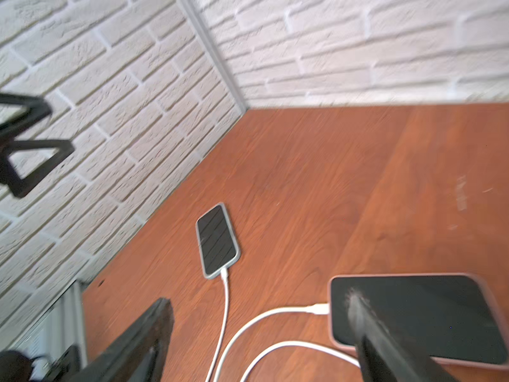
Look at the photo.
Out of the pink-cased phone at pixel (431, 314) and the silver-rimmed phone at pixel (218, 239), which is closer to the end effector? Tell me briefly.
closer: the pink-cased phone

What is the fingertip distance to the white plug at pixel (318, 309)? Answer in a sentence.
I estimate 20.7 cm.

